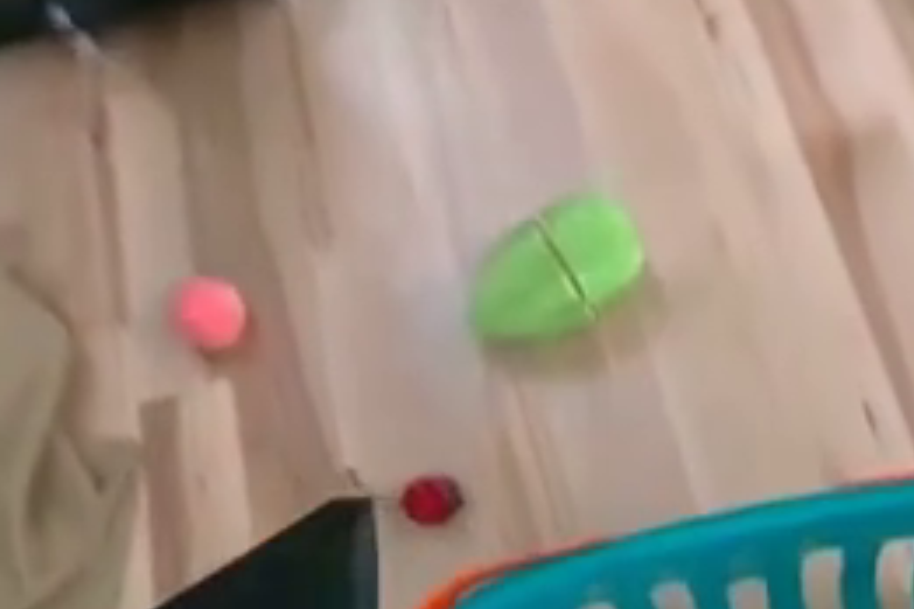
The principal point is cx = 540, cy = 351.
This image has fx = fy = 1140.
Question: What is the 3D position of the bumpy skin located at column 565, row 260 relative to the camera, given as x, y, z in inches with axes x right, y down, z forward?
Answer: (0.1, -1.4, 17.7)

Question: Estimate the camera-relative 3D coordinates of the small red berry. Units: inches. Axes: x right, y down, z forward.
Answer: (-1.9, 2.2, 17.9)

